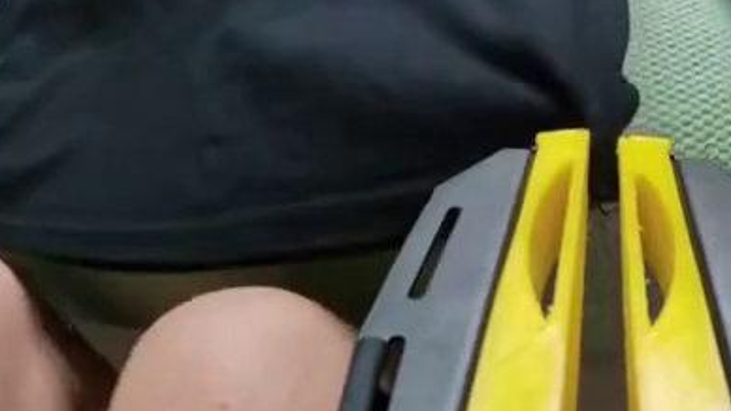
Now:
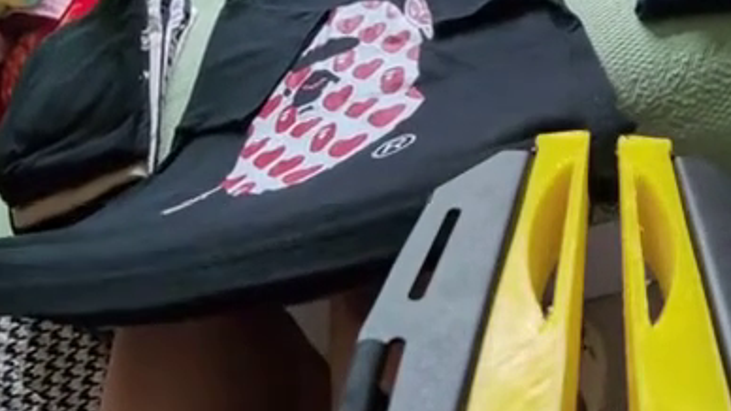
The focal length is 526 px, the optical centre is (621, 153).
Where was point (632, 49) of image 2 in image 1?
[721, 127]
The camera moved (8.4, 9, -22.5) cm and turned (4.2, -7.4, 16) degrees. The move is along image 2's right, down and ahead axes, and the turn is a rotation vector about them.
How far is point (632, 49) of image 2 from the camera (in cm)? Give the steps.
Match in image 1: (721, 127)
Lens distortion: small
Without the rotation = (721, 127) rotated by (-4.2, 7.4, -16) degrees = (786, 128)
Shift in x = 786 - 632 = 154 px
Pixels from centre = 786 - 621 = 165 px
Depth = (focal length · move right - pixels from centre · move ahead) / shift = (526 · 8.4 - 165 · (-22.5)) / 154 = (4418.4 - (-3712.5)) / 154 = 8130.9 / 154 = 52.8 cm
